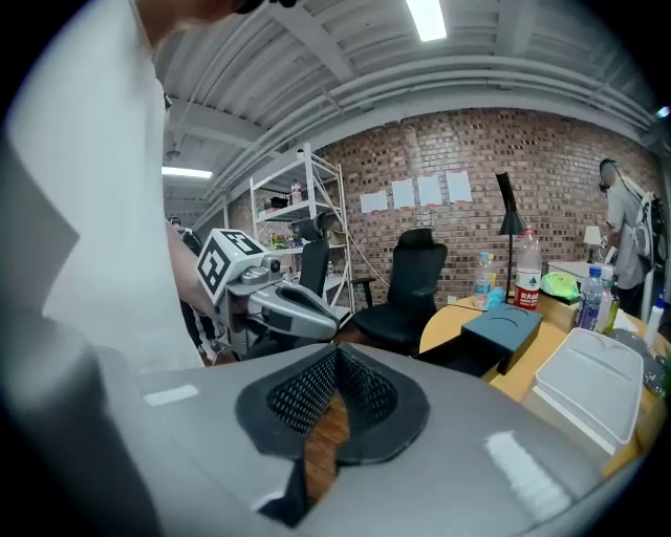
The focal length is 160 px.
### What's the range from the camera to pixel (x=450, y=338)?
Close to 382 millimeters.

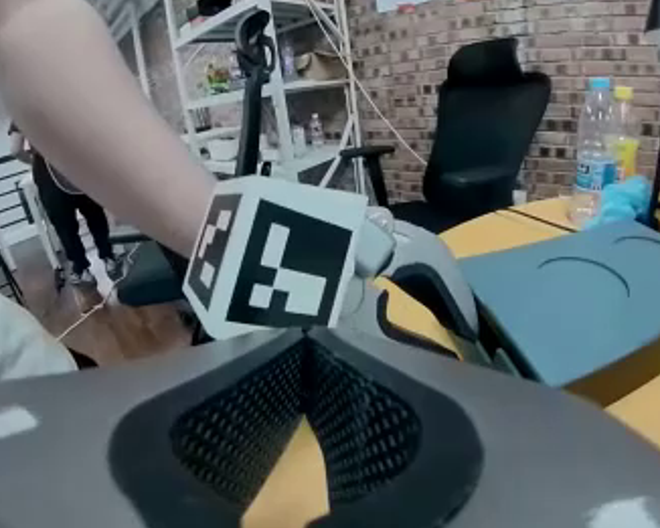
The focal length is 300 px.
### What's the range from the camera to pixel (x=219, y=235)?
Close to 133 millimeters.

